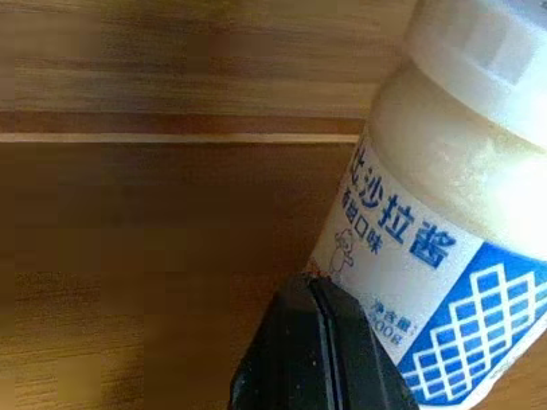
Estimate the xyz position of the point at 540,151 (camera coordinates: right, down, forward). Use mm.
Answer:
(38, -8, 77)

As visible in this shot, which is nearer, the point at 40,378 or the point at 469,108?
the point at 469,108

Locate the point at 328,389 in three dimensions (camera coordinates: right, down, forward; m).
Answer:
(0.008, 0.025, 0.071)

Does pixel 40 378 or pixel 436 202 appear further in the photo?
pixel 40 378

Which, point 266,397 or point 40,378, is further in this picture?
point 40,378

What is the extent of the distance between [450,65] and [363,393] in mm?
48

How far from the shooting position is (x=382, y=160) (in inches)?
3.69

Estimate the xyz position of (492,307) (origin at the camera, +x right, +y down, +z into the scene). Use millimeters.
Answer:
(39, 18, 93)

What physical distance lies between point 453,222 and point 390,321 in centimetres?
2.4

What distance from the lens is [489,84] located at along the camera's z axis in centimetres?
7.4

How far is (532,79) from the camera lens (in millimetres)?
70

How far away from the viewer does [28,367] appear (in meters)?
0.12

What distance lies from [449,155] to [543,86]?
0.02 m

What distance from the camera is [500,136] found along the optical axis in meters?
0.08

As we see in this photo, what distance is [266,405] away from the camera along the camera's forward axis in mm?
72

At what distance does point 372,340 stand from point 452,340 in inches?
0.84

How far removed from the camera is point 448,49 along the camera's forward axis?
7.8 centimetres

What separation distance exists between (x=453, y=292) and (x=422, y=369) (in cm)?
2.0

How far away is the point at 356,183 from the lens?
10.2cm

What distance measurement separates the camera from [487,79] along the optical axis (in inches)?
2.90

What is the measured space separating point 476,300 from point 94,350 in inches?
3.51
